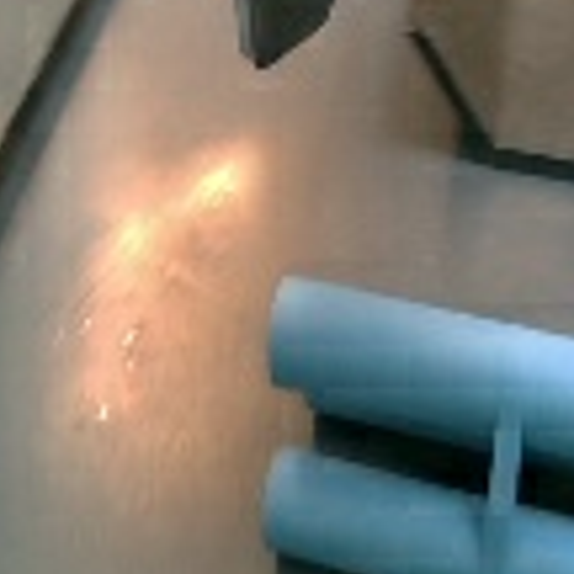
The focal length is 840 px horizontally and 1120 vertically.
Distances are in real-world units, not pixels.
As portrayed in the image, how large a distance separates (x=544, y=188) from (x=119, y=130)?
138 millimetres

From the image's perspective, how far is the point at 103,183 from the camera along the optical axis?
0.886 ft

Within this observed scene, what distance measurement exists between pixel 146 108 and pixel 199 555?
12.8 centimetres

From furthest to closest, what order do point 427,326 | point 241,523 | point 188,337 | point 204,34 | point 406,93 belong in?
point 204,34 > point 406,93 > point 188,337 > point 241,523 > point 427,326

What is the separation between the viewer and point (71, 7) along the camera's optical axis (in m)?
0.30

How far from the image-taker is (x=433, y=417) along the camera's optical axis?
17.1cm

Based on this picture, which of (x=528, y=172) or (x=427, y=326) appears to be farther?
(x=528, y=172)

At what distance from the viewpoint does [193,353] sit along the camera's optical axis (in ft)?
0.77

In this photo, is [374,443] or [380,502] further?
[374,443]

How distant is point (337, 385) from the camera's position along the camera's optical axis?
0.579 ft

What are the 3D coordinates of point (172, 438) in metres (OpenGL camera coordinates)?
(-0.029, -0.030, -0.219)

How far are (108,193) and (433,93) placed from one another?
110mm

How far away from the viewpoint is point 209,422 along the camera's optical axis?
0.725ft

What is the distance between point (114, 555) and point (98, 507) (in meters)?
0.01

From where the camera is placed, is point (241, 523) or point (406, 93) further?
point (406, 93)

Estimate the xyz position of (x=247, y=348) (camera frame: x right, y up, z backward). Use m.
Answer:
(-0.010, -0.013, -0.233)

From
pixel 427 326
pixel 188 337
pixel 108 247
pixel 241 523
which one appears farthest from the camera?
pixel 108 247

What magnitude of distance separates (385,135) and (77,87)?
0.10 meters

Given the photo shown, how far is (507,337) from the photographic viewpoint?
0.548 feet

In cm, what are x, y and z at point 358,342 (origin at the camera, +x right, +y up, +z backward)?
(1.5, -0.9, -17.3)

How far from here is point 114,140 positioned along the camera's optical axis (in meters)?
0.28

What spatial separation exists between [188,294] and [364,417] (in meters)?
0.08

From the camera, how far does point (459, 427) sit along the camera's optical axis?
0.560 feet
